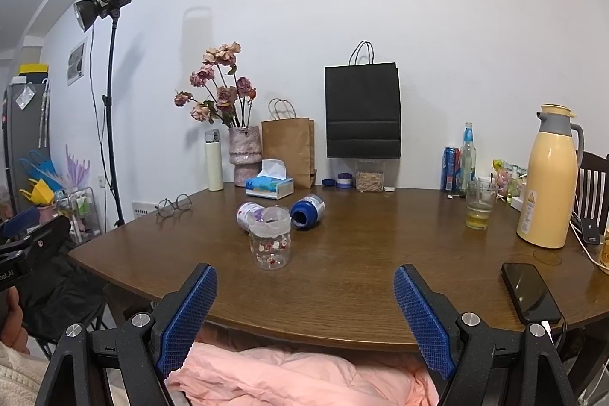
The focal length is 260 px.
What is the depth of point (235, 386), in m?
0.240
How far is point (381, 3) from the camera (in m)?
0.806
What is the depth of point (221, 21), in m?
0.986
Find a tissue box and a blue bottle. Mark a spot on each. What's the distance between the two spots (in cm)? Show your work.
Tissue box: pixel (267, 187), depth ~ 83.5 cm
Blue bottle: pixel (308, 210), depth ~ 56.8 cm
Offset in the image plane ~ 13.8 cm
Depth offset = 83.5 - 56.8 = 26.7 cm
Straight-line distance = sqrt(offset in the image plane**2 + depth offset**2) = sqrt(13.8**2 + 26.7**2) = 30.1 cm
